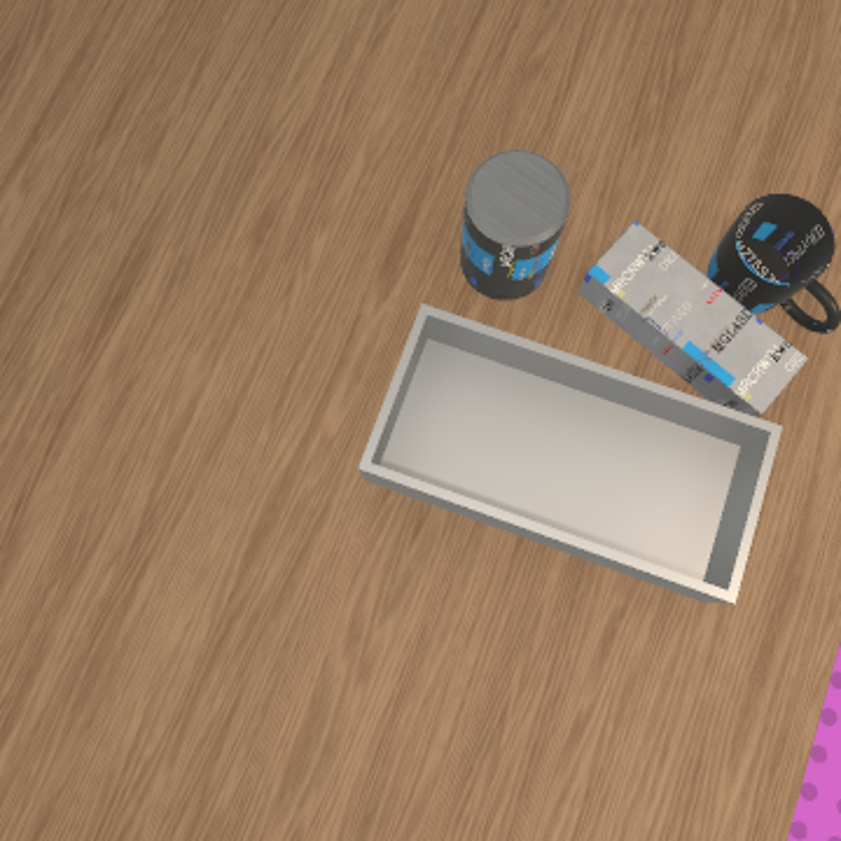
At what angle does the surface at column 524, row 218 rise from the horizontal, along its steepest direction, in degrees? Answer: 0°.
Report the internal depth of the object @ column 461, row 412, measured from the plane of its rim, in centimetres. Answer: 5.5cm.
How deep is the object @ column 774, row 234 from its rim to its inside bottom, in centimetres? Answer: 6.4cm.
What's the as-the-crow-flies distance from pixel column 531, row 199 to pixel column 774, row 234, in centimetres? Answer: 23.1cm.
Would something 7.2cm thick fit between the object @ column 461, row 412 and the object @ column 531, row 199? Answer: No.
